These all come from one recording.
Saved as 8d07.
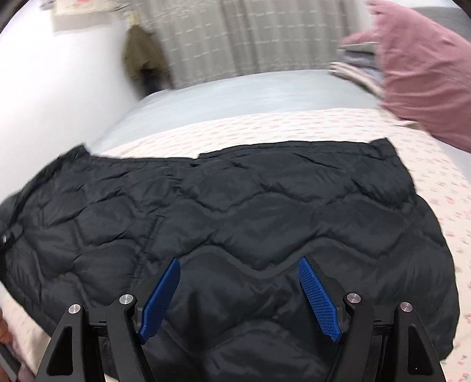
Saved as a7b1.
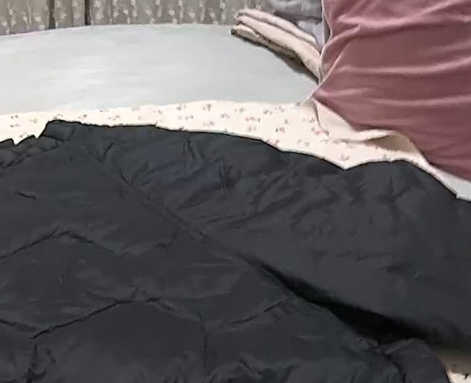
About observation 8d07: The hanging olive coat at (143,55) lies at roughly 163 cm from the camera.
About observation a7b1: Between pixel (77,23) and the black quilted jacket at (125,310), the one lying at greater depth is pixel (77,23).
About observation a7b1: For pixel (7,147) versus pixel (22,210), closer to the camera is pixel (22,210).
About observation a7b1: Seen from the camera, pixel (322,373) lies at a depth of 18 cm.
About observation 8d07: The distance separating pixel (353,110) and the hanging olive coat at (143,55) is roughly 221 cm.
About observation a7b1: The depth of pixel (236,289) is 23 cm.
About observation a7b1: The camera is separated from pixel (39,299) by 21 cm.
